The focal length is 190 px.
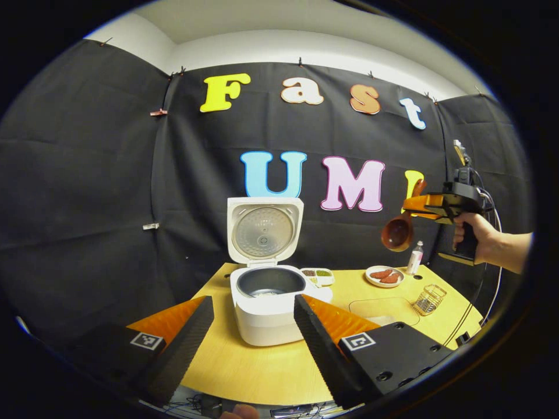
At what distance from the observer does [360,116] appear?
34.18 inches

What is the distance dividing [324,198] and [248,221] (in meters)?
0.514

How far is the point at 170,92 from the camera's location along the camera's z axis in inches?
32.09

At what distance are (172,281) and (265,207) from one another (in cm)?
84.3

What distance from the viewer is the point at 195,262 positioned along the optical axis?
98.1 cm

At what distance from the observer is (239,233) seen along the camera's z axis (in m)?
0.561

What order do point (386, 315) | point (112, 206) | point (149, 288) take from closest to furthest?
point (386, 315) < point (112, 206) < point (149, 288)

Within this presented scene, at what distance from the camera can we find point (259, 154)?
91.2cm

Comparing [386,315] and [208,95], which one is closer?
[386,315]

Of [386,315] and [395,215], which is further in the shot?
[395,215]

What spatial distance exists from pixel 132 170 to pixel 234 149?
0.551 metres

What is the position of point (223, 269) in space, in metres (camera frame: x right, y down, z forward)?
(-0.272, 0.346, 0.861)

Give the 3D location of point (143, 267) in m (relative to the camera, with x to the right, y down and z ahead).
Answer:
(-0.695, 0.351, 0.733)

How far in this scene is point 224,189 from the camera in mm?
940

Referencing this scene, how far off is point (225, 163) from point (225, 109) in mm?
373

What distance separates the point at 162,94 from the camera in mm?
788

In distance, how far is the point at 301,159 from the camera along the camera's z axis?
91.5cm

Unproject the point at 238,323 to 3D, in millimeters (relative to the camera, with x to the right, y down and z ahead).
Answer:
(-88, 316, 368)

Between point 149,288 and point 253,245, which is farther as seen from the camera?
point 149,288

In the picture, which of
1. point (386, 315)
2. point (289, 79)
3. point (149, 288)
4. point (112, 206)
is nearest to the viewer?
point (386, 315)

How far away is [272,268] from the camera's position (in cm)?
60.1

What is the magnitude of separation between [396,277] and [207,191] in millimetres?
1086

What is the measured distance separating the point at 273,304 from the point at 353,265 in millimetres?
770
